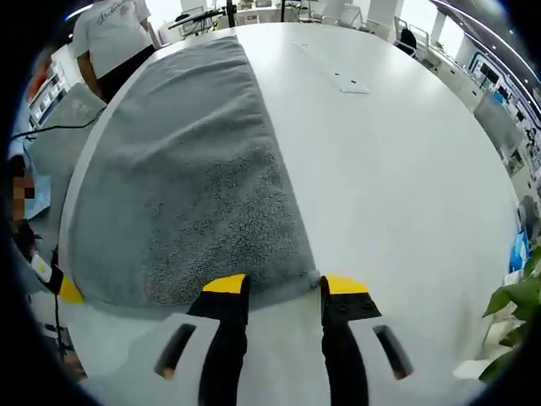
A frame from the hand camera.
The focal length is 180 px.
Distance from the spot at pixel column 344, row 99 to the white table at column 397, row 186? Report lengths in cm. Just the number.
14.7

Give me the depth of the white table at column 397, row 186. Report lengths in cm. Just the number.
15.6

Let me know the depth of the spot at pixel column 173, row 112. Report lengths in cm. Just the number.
21.2

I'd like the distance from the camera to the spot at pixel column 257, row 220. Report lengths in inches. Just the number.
5.7

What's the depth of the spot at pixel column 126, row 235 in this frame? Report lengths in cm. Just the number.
13.6

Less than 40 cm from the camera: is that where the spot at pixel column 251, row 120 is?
Yep.

